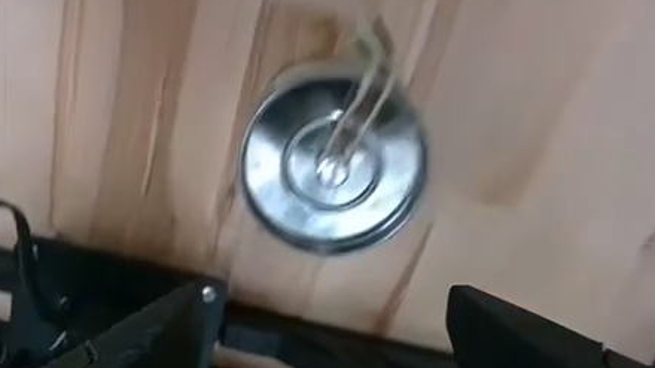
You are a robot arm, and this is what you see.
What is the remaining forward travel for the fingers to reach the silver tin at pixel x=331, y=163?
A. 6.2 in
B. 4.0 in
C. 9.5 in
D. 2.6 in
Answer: B
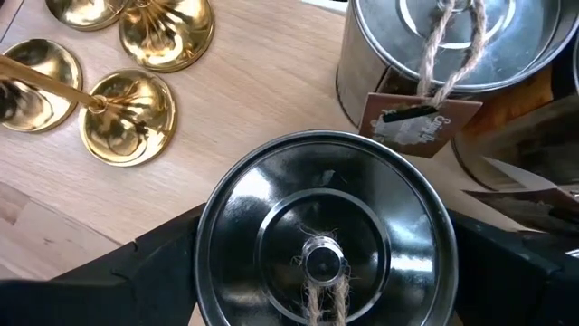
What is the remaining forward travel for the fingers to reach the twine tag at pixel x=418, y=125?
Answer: 0.6 in.
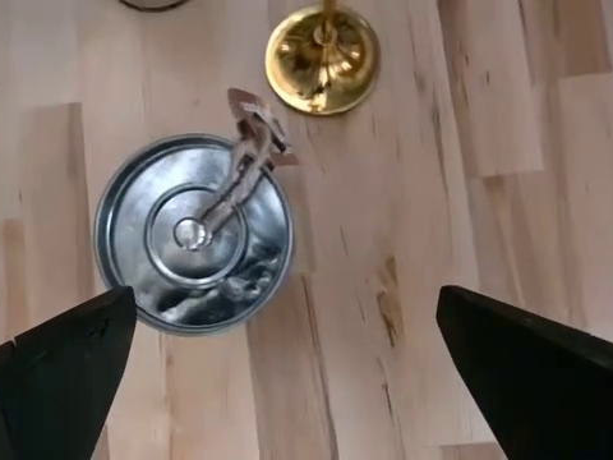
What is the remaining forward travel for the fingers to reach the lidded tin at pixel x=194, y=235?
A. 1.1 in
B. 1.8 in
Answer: B
